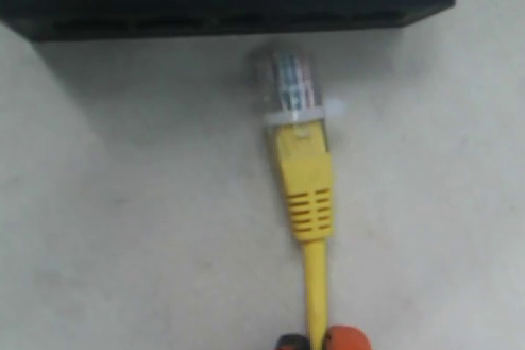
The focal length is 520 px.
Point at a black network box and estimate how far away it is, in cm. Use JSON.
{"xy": [40, 20], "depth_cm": 8.8}
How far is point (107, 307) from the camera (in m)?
0.120
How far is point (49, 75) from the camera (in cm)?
10.9
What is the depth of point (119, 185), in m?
0.116
